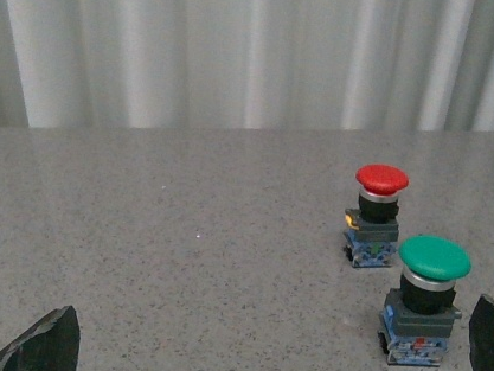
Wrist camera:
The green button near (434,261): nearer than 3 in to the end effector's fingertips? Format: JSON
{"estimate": false}
